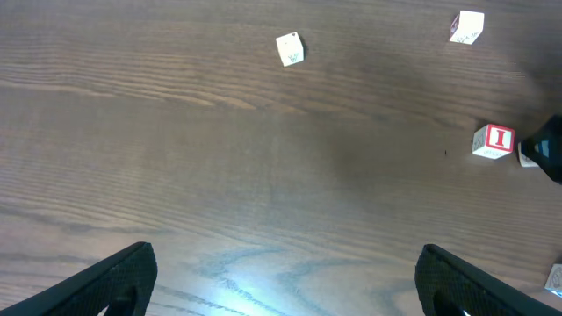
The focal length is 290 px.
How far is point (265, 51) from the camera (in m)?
0.428
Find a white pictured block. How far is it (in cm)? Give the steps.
Pixel: (290, 45)
Endpoints: (286, 35), (295, 63)
Apparent size = √((295 − 286)² + (63 − 35)²) = 29 px
True size ≈ 3.9 cm
Depth = focal length × true size / apparent size = 290 × 3.9 / 29 = 39.0 cm
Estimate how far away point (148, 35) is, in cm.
45.6
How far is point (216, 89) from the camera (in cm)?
41.7
